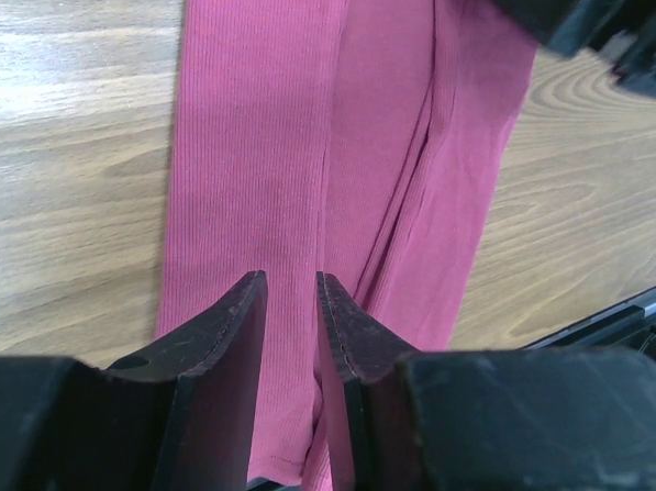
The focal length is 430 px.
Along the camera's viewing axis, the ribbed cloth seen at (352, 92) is 8.4 in out.
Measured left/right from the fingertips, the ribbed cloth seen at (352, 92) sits 1.1 in to the right.
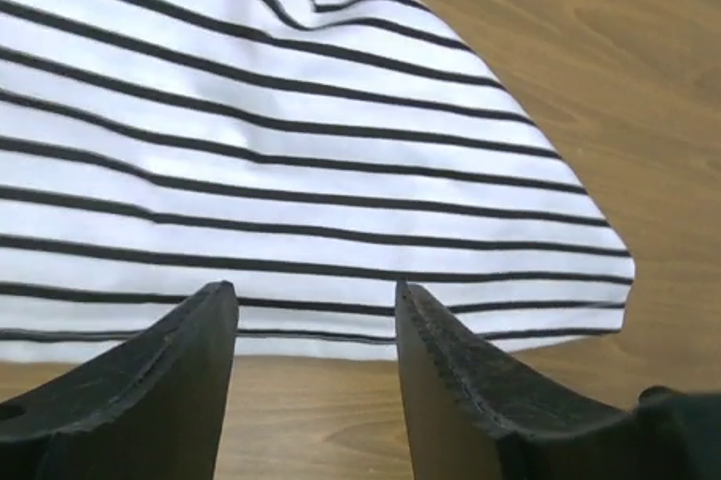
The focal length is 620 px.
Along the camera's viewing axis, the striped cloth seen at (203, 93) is 10.8 in out.
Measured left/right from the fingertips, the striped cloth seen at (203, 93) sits 2.1 in to the left.
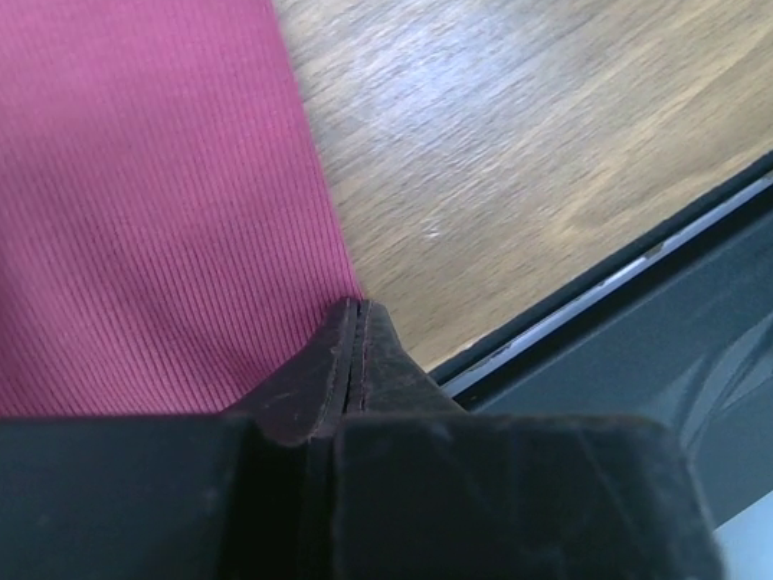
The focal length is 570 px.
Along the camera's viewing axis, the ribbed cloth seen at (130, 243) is 4.9 in out.
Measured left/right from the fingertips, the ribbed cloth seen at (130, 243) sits 2.0 in to the left.
